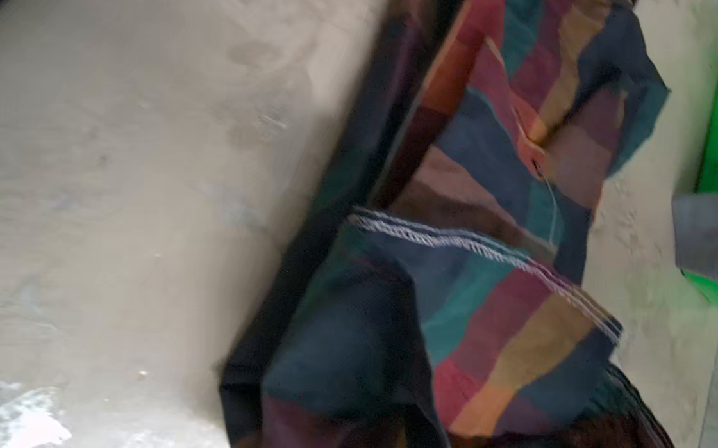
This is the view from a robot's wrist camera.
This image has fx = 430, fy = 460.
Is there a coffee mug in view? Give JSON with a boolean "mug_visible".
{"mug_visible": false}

Please report the distance between the lens and the spot at (304,447).
Approx. 17.9 cm.

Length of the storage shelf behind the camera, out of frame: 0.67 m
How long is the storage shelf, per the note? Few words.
0.67 m long

what depth is the spot at (505,42) at
Approx. 31.3 cm.

Looking at this photo, would you say the large plaid shirt at (474,312) is nearer to the camera than the spot at (691,410)? Return a boolean.
True

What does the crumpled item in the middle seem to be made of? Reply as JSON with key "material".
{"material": "fabric"}

Camera distance of the spot at (695,320)?
Approx. 59.1 cm.

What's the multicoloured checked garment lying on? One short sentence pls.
It's lying on a pale, scuffed flat surface.

